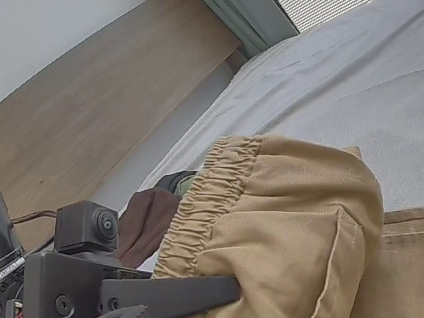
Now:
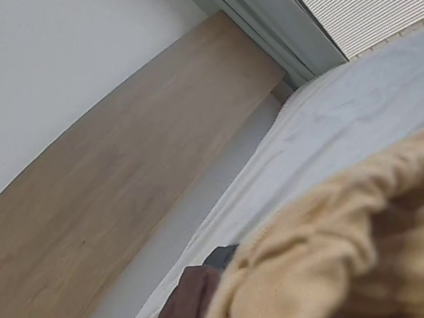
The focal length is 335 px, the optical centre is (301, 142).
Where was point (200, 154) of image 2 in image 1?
[156, 110]
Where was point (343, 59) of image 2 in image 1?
[296, 32]
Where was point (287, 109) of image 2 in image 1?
[240, 75]
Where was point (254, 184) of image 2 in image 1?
[204, 134]
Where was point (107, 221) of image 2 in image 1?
[64, 164]
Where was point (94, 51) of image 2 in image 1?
[63, 9]
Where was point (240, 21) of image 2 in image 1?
out of view
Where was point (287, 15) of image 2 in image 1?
out of view
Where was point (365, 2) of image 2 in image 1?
out of view
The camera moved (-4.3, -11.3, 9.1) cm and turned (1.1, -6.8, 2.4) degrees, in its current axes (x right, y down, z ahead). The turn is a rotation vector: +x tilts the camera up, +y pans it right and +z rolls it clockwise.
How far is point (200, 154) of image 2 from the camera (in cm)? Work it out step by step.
Match in image 1: (156, 110)
Lens distortion: too large to triangulate
Depth by eye ~ 110.0 cm
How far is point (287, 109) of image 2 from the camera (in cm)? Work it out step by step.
Match in image 1: (240, 75)
Lens distortion: small
Corrected for the turn = (240, 75) rotated by (-1.1, 6.8, -2.4) degrees = (278, 84)
Shift in y = 84 - 109 = -25 px
Pixels from centre = 84 - 142 = -58 px
Depth = (focal length * move down - pixels from centre * move ahead) / shift = (335 * (-11.3) - (-58) * 9.1) / (-25) = (-3785.5 - (-527.8)) / (-25) = -3257.7 / (-25) = 130.3 cm
